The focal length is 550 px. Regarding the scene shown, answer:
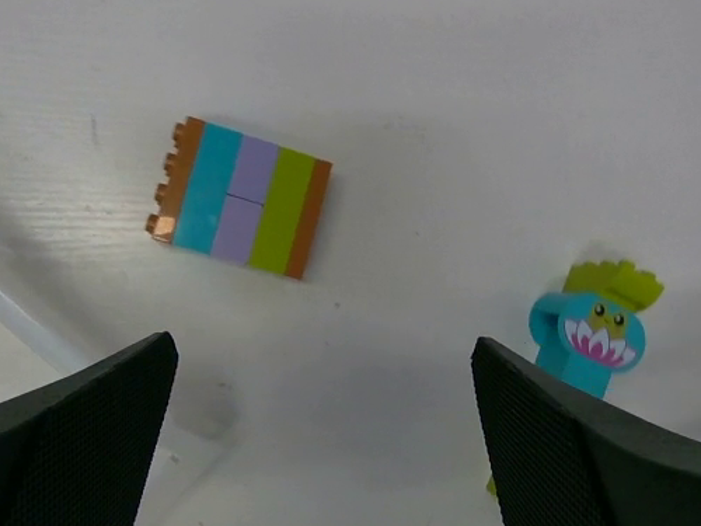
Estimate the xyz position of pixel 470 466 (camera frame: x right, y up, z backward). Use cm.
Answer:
(7.4, -12.6, -33.6)

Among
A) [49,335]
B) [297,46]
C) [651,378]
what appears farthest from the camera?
[651,378]

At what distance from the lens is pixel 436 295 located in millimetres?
334

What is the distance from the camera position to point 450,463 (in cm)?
33.3

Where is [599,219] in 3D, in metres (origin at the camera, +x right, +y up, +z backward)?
(0.164, 0.029, -0.364)

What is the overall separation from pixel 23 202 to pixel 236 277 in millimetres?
115

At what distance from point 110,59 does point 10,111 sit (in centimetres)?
5.7

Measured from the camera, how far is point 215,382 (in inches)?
11.84

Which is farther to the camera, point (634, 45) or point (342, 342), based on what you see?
point (634, 45)

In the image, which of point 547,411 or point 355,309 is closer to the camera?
point 547,411

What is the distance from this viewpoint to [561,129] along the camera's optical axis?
1.179ft

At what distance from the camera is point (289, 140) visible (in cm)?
31.5

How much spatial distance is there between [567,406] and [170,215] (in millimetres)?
219

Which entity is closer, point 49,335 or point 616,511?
point 616,511

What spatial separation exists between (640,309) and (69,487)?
331 millimetres

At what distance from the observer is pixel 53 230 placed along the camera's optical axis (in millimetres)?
283

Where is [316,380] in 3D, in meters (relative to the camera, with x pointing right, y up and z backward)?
(-0.020, -0.068, -0.314)

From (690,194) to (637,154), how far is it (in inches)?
1.99

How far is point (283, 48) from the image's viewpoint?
316 millimetres

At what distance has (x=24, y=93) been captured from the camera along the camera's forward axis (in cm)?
28.2

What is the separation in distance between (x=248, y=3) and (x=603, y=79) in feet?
0.767

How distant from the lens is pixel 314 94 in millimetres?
320

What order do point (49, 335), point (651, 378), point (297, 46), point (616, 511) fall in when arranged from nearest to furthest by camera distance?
point (616, 511) → point (49, 335) → point (297, 46) → point (651, 378)
